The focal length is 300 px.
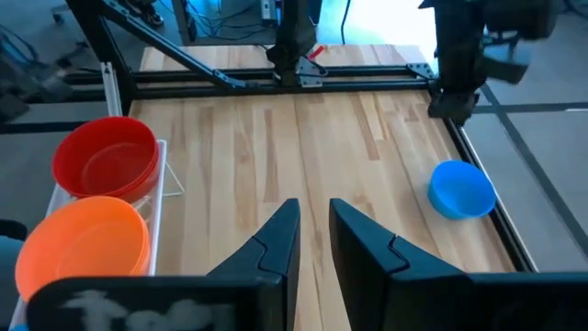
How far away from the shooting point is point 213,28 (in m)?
2.233

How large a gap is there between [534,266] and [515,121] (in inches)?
73.54

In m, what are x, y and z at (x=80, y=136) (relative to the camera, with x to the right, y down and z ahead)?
(-0.278, -0.036, 0.388)

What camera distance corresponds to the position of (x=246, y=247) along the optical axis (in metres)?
0.071

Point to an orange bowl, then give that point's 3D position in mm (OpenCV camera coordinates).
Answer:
[87,243], at (-236, 91, 341)

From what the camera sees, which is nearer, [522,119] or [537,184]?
[537,184]

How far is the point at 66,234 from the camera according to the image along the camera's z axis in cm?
33.0

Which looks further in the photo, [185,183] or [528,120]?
[528,120]

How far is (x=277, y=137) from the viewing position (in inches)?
25.81

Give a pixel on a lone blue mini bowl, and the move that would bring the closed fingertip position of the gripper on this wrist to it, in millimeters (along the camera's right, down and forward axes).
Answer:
(461,189), offset (327, 33, 487)

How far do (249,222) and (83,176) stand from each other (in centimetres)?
26.6

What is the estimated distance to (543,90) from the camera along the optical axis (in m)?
2.169

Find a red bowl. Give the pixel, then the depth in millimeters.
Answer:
(104,156), 418 millimeters

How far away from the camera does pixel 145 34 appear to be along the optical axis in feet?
1.816

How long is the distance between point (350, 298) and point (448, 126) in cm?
71.5

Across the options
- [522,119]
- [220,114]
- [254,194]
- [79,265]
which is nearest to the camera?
[79,265]

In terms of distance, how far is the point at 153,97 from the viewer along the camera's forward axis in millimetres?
689

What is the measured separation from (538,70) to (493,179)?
1.249m

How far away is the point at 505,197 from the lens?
1650mm

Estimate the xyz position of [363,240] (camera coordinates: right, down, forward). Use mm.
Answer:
(18, 19, 76)
